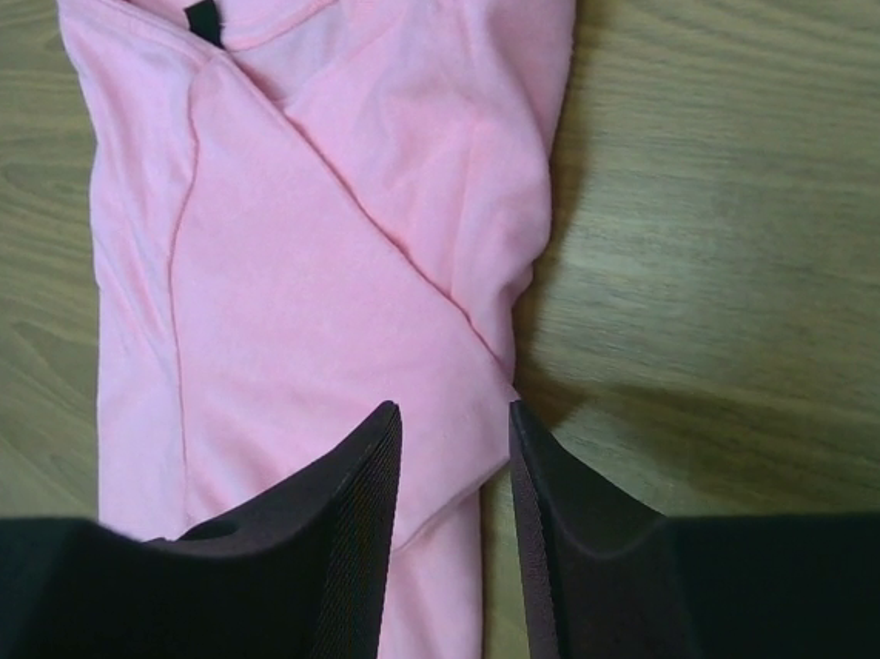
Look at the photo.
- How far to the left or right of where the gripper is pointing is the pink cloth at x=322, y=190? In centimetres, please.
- left by 4.5 centimetres
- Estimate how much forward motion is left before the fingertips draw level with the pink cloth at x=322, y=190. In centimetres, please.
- 8.6 centimetres
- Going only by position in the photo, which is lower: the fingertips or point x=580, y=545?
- point x=580, y=545
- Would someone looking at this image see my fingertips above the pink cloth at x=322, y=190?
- no
